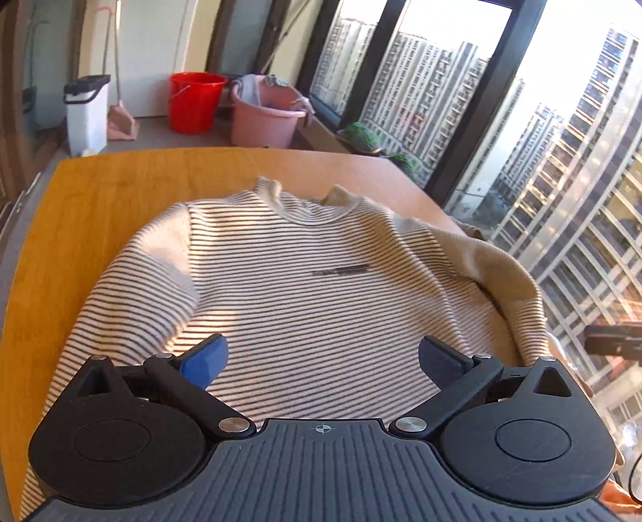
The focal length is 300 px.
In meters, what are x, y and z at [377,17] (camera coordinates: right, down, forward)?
(0.284, -1.269, 1.128)

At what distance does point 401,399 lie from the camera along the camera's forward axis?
16.8cm

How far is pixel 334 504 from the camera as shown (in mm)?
41

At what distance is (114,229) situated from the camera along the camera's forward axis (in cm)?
21.1

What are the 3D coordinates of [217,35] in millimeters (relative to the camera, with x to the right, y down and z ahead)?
(-621, -1352, 1305)

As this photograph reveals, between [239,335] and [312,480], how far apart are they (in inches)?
5.37

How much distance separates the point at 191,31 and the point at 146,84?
40.7 centimetres

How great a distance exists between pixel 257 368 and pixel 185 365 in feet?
0.245

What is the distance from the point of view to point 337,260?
0.241 m

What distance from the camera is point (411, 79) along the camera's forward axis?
104.9 centimetres

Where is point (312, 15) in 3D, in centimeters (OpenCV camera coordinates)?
(-6.1, -156.8, 140.7)

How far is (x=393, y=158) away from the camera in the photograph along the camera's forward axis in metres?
1.106

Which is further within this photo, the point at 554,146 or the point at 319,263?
the point at 554,146

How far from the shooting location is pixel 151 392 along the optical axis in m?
0.080

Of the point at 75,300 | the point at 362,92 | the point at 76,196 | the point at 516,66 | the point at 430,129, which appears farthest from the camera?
the point at 362,92

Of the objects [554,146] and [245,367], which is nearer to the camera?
[245,367]

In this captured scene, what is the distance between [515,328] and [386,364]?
13.3cm

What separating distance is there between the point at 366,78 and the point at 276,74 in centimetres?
73.9

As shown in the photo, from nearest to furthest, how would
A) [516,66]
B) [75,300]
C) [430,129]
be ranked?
[75,300] < [516,66] < [430,129]

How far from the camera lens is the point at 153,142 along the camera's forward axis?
4.177ft

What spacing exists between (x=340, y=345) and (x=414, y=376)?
0.054 metres

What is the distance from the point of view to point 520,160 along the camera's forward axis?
0.766 meters

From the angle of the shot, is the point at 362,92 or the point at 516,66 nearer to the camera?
the point at 516,66
